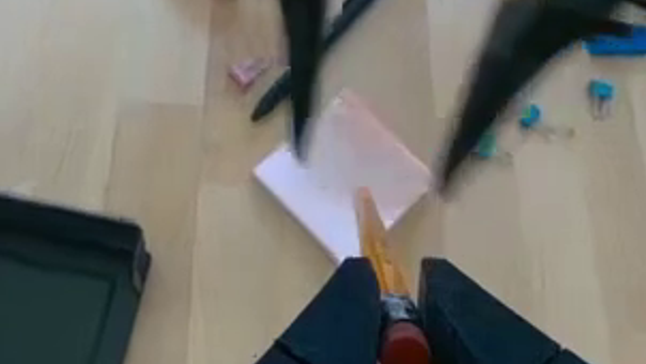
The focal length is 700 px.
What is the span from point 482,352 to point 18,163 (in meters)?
0.346

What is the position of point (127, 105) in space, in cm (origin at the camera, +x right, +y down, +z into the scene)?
(-11.0, -4.3, 39.2)

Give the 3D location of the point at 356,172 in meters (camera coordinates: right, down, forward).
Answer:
(0.019, -0.006, 0.393)

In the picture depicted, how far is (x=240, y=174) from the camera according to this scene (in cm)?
38.8

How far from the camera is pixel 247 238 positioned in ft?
1.229

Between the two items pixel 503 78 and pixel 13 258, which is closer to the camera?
pixel 503 78

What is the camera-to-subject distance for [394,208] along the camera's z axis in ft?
1.277

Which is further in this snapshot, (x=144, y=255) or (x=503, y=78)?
(x=144, y=255)

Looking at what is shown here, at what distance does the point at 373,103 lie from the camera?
42.2 cm

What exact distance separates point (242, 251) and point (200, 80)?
0.107 metres

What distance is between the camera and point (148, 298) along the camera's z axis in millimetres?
353

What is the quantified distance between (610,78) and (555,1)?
0.977 feet

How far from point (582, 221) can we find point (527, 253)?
0.149 feet

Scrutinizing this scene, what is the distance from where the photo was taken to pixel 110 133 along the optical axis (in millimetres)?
383

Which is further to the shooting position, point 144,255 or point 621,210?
point 621,210

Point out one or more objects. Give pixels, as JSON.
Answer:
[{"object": "orange-brown wooden pencil", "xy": [373, 251]}]

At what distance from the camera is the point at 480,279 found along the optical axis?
0.391 metres

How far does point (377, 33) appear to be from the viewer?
444 millimetres
